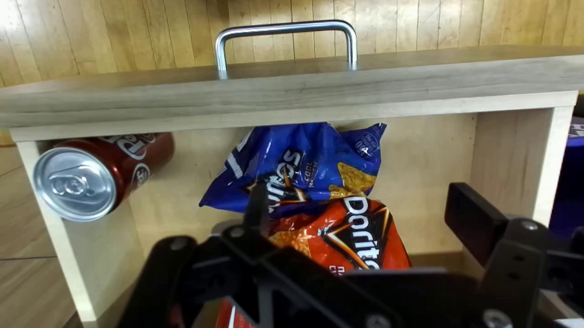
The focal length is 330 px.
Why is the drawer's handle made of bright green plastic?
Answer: It isn't green; it's silver and looks metallic.
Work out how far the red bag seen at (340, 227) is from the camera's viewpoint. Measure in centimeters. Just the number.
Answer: 26.6
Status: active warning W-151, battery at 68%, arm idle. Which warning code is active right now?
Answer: W-151
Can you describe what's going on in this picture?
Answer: An open, light wooden drawer is seen from above, with a can and two bags of Doritos in it. A dark gripper reaches in from the bottom of the picture. Wooden flooring shows beyond the drawer.
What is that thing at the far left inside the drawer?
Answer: It's a dark red drink can lying on its side.
